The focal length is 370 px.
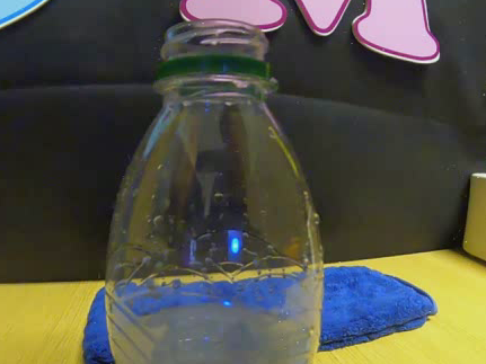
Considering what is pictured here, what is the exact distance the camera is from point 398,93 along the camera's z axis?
45.1 cm

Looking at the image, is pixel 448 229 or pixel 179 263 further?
pixel 448 229

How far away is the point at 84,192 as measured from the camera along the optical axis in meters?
0.380

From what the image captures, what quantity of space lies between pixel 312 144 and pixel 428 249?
32.0cm

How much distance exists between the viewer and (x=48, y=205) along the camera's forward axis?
0.373m

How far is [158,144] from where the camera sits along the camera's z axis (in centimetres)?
8.7

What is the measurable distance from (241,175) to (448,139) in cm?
53.1

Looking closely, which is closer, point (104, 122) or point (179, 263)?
point (179, 263)

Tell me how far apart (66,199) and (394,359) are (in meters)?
0.384

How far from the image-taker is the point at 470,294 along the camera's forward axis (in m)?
0.403

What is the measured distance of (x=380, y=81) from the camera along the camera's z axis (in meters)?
0.438

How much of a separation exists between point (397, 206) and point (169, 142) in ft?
1.617

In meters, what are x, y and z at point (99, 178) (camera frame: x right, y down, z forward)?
(-0.156, -0.008, 0.381)

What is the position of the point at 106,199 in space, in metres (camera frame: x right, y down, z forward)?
(-0.153, 0.020, 0.392)

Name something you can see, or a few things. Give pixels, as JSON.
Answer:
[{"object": "water bottle", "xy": [214, 301]}]

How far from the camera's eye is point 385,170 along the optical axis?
1.580 feet

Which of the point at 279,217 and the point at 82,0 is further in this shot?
the point at 82,0

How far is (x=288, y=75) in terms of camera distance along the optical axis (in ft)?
1.321
